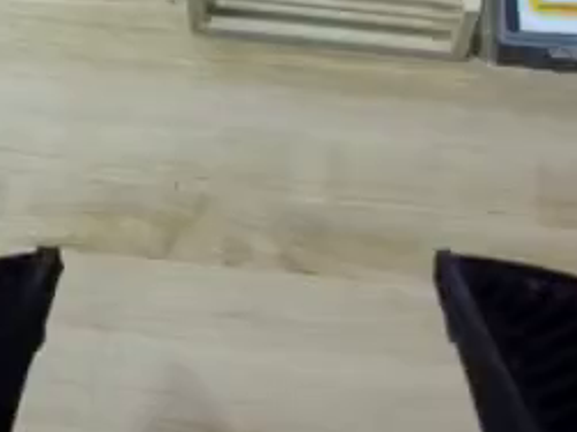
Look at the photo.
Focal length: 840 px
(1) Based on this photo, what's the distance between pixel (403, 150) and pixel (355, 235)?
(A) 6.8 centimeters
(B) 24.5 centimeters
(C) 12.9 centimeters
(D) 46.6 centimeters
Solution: A
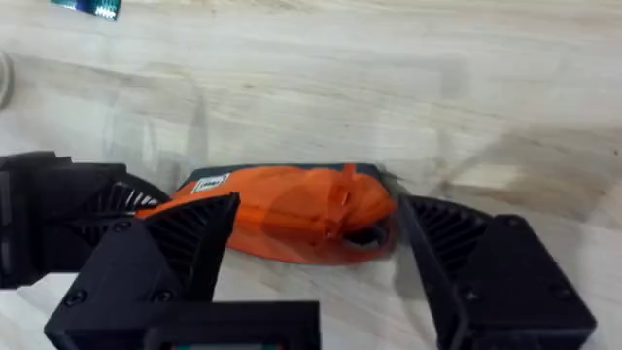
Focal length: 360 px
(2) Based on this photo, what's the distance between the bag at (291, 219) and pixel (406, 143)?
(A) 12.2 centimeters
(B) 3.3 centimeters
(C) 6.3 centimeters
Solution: A
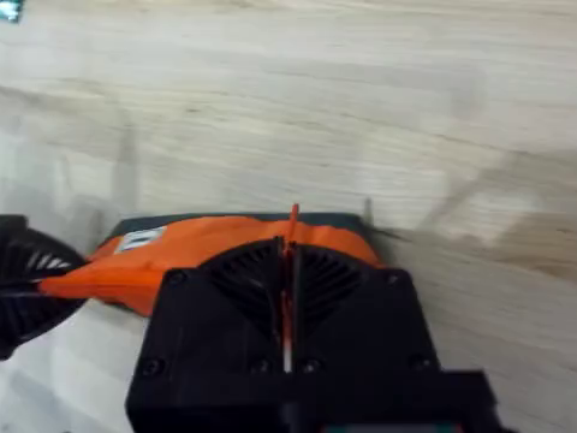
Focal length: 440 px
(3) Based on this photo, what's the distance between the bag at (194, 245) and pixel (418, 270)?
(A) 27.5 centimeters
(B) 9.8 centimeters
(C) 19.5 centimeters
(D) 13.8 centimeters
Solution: D
